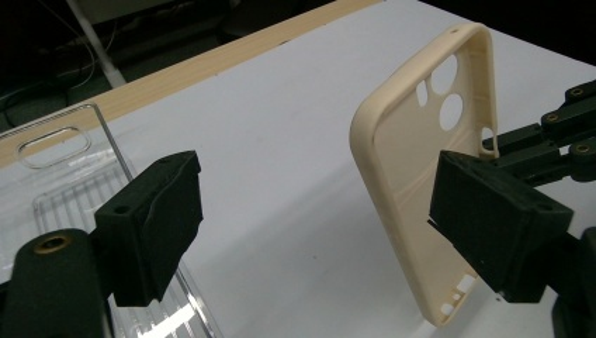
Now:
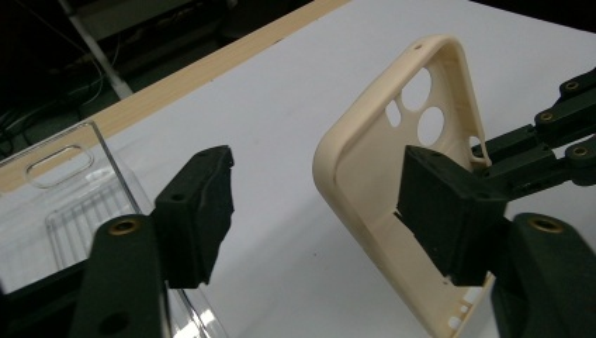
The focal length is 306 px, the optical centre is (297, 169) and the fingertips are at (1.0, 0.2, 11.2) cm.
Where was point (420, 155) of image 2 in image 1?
[460, 161]
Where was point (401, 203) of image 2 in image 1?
[435, 210]
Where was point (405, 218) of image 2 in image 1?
[441, 227]
